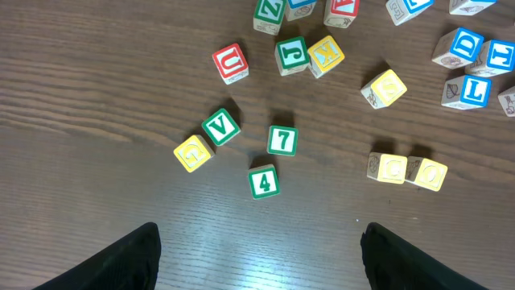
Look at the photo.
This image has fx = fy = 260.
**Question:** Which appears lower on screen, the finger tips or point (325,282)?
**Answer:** Point (325,282)

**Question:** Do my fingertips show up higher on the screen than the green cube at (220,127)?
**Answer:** No

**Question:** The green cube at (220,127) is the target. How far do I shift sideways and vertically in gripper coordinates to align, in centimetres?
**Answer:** 4.1 cm left, 3.4 cm down

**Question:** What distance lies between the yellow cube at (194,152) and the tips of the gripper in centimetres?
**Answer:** 19.9 cm

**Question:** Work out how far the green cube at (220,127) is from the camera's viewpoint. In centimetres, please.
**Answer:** 27.9 cm

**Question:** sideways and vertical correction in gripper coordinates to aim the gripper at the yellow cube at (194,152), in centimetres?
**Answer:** 6.9 cm left, 5.8 cm down

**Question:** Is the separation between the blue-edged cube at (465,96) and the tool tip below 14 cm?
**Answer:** No

